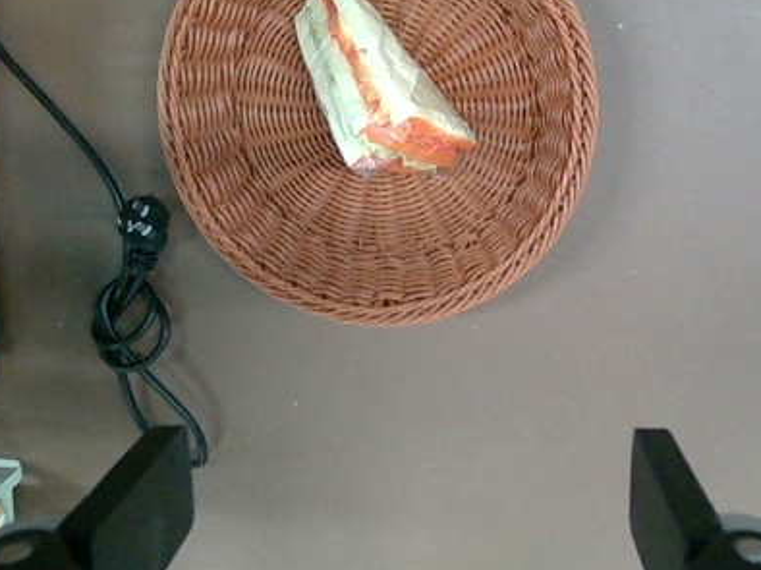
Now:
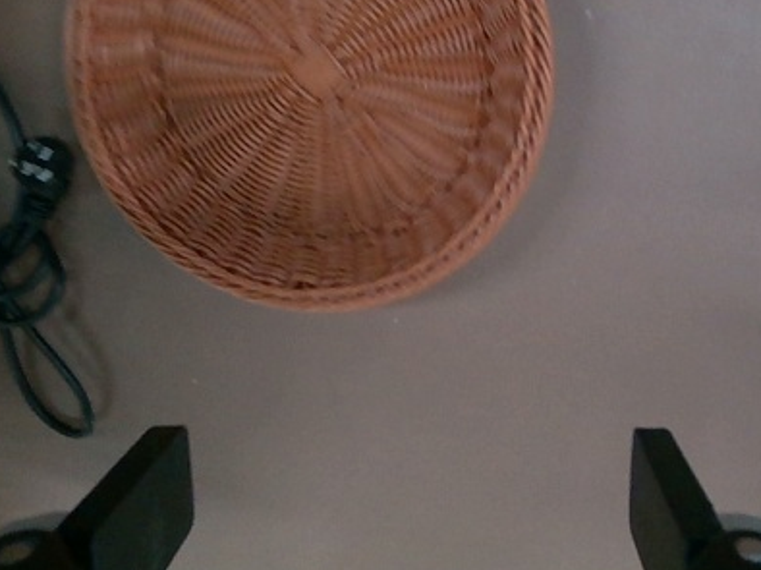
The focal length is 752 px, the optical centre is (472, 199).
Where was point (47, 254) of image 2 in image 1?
[153, 302]
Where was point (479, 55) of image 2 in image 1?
[526, 75]
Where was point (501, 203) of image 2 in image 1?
[562, 207]
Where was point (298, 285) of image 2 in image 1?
[385, 302]
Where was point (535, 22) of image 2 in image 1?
[575, 39]
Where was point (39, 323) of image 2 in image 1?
[152, 366]
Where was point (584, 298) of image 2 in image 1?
[646, 286]
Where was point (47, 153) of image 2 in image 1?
[146, 211]
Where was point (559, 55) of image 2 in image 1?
[597, 65]
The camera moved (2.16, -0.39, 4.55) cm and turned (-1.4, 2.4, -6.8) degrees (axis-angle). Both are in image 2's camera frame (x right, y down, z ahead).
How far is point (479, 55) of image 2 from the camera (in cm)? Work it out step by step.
Same point in image 1: (526, 75)
Lens distortion: small
Corrected for the turn = (526, 75) rotated by (1.4, -2.4, 6.8) degrees = (510, 62)
Disparity in x = 510 - 479 = 31 px
Pixels from centre = 510 - 472 = 38 px
Depth = (focal length * move right - pixels from centre * move ahead) / disparity = (752 * 2.16 - 38 * 4.55) / 31 = (1624.32 - 172.9) / 31 = 1451.42 / 31 = 46.8 cm
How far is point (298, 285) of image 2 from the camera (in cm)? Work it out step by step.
Same point in image 1: (385, 302)
Lens distortion: small
Corrected for the turn = (385, 302) rotated by (1.4, -2.4, 6.8) degrees = (343, 271)
Disparity in x = 343 - 298 = 45 px
Pixels from centre = 343 - 472 = -129 px
Depth = (focal length * move right - pixels from centre * move ahead) / disparity = (752 * 2.16 - (-129) * 4.55) / 45 = (1624.32 - (-586.95)) / 45 = 2211.27 / 45 = 49.1 cm
